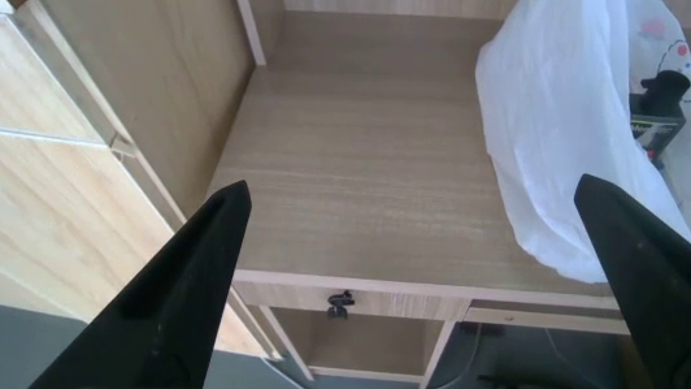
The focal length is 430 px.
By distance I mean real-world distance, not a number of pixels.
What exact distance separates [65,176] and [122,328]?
0.47 m

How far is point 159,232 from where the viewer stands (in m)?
0.55

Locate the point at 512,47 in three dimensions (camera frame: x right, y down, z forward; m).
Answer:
(0.178, -0.156, 0.460)

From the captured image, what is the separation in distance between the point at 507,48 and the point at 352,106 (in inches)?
8.25

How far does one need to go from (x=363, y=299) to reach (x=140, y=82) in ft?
1.08

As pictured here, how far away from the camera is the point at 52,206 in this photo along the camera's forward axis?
54.2cm

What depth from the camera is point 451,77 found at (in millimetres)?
620

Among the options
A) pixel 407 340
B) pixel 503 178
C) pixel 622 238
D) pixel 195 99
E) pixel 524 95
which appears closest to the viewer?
pixel 622 238

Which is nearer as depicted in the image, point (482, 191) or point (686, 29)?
point (482, 191)

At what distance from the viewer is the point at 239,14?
23.58 inches

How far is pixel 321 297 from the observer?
497 millimetres

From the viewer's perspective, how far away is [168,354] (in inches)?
3.29

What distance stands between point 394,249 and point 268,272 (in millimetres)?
133

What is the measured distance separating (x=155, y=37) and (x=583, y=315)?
0.56m

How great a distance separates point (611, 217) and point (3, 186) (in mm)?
624

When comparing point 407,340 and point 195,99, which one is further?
point 407,340

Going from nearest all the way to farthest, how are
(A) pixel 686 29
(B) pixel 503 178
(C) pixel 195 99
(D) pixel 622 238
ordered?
(D) pixel 622 238 → (B) pixel 503 178 → (C) pixel 195 99 → (A) pixel 686 29

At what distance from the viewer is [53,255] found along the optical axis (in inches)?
27.07

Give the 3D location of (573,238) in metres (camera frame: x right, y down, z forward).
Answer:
(0.211, 0.042, 0.390)

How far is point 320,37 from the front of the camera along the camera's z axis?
68.3 centimetres

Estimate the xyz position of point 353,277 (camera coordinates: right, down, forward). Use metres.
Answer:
(0.008, 0.086, 0.438)

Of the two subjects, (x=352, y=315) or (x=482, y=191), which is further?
(x=352, y=315)

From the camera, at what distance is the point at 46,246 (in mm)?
666
